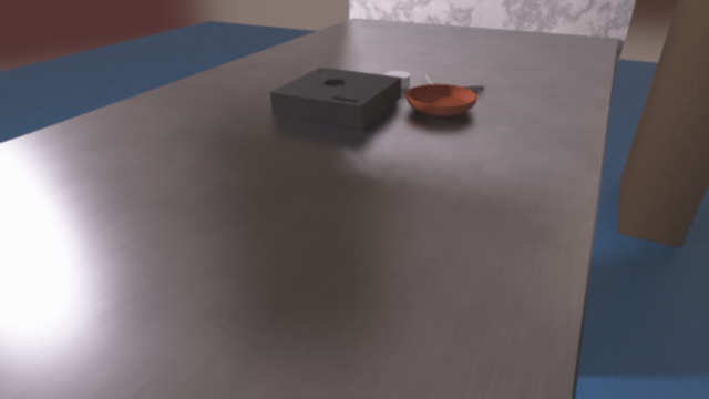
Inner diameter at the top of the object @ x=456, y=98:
3.0 inches
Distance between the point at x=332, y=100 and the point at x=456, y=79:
8.3 inches
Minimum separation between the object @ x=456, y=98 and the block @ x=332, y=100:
0.6 inches
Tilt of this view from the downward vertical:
59 degrees
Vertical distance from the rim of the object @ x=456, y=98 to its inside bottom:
0.5 inches
